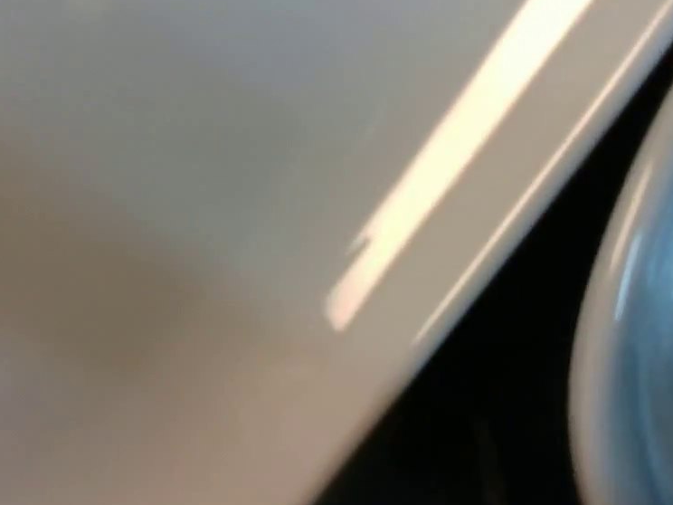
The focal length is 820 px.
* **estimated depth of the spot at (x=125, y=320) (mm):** 109
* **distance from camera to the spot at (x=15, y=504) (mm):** 111
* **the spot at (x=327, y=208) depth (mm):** 111
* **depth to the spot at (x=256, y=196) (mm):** 109
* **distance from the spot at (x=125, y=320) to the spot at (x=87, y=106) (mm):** 28
